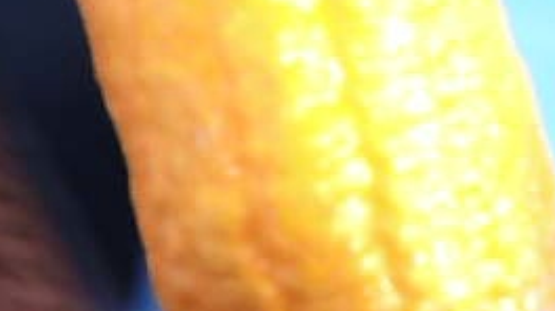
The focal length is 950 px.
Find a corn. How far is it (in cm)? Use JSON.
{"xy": [310, 66], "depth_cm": 8.4}
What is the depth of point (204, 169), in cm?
8.5
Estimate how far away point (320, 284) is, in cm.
8.4
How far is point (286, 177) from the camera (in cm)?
8.3
